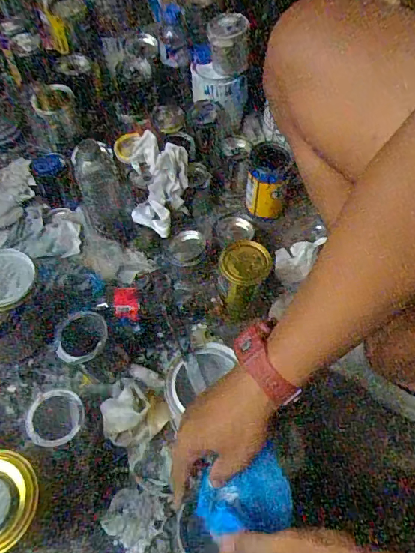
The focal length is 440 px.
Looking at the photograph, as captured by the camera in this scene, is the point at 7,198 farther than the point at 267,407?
Yes

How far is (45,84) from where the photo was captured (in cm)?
82.4

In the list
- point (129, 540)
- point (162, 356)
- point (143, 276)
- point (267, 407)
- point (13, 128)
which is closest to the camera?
point (267, 407)

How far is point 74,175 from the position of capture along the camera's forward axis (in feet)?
2.61

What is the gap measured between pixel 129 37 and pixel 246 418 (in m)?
0.79

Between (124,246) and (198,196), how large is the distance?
0.519ft

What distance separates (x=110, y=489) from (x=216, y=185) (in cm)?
51.2

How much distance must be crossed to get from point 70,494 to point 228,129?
687mm

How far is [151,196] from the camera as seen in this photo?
72.5cm

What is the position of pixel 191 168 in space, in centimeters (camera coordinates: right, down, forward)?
(-2.8, -18.8, 76.6)

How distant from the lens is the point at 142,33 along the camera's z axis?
86.3 centimetres

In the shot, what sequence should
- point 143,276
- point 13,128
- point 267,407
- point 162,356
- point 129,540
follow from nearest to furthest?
point 267,407 → point 129,540 → point 162,356 → point 143,276 → point 13,128

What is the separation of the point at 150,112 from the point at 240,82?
0.18 metres

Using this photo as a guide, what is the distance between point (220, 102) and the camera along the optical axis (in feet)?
2.73

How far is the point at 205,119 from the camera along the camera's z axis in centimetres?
83.7

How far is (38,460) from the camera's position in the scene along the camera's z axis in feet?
2.00

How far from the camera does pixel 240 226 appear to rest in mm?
735

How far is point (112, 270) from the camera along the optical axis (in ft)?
2.46

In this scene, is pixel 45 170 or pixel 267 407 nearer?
pixel 267 407

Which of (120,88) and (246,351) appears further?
(120,88)

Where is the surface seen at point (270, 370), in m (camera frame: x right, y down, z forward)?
(0.054, 0.082, 0.380)

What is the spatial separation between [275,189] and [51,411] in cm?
49.1

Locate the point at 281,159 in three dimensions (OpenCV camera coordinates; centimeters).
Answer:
(12.3, -19.6, 73.0)
